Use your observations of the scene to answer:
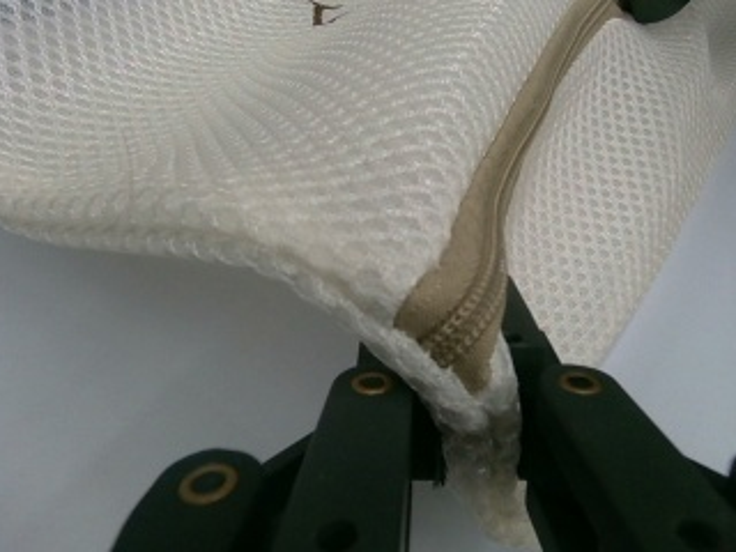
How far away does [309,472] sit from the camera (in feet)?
0.187

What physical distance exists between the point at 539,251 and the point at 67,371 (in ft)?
0.362

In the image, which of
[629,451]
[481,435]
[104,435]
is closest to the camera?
[629,451]

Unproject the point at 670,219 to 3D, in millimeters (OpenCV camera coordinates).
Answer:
(97, -18, 154)

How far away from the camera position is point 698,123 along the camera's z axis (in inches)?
7.06

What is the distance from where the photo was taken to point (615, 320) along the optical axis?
4.76 inches

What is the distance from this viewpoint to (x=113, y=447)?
0.099 m

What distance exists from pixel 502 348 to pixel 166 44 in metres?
0.124

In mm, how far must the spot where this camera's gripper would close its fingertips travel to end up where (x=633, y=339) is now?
55

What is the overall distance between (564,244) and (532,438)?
69mm

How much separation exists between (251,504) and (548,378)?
4.3cm

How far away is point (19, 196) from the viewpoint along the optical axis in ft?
0.313

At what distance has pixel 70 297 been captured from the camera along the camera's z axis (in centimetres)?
11.4

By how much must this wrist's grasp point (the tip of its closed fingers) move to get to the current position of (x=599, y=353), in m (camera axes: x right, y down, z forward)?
(0.039, 0.011, 0.002)

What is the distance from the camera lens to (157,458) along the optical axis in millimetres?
99

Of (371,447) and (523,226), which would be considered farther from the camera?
(523,226)

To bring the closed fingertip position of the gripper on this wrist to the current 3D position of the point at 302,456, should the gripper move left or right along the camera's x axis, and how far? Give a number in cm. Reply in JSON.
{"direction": "left", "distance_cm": 2.5}

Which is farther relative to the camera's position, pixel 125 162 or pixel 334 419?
pixel 125 162

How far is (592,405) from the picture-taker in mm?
64

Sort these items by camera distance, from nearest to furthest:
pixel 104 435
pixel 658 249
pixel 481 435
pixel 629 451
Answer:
pixel 629 451, pixel 481 435, pixel 104 435, pixel 658 249

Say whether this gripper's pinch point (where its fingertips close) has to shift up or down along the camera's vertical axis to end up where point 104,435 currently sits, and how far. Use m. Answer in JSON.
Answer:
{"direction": "down", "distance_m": 0.024}

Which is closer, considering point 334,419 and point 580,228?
point 334,419

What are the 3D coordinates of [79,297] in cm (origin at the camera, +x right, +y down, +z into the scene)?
(-6.4, 0.5, 11.4)

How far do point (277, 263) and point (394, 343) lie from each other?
2.1 centimetres

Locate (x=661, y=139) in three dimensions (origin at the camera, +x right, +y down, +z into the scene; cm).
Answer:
(10.0, -4.7, 16.5)

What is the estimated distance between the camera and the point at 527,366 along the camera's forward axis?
0.252ft

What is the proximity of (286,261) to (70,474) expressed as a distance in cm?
6.2
